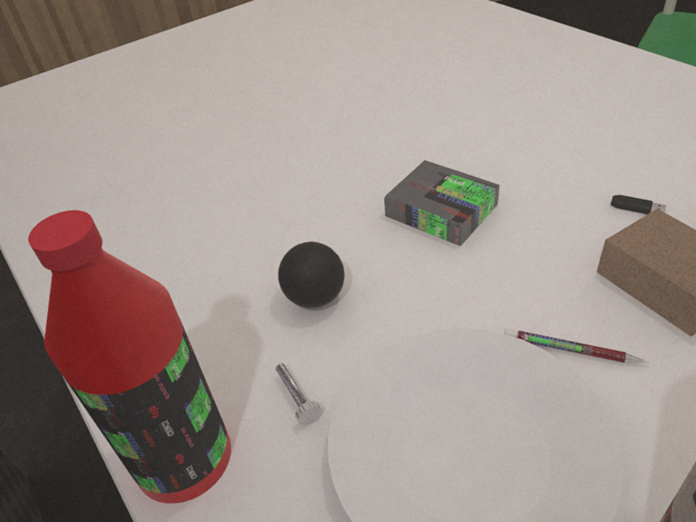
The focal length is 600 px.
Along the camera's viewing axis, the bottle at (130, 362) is 31.0 cm out.
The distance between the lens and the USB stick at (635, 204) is 57.4 cm.
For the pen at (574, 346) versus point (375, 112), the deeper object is point (375, 112).
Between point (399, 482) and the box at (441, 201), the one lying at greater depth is the box at (441, 201).
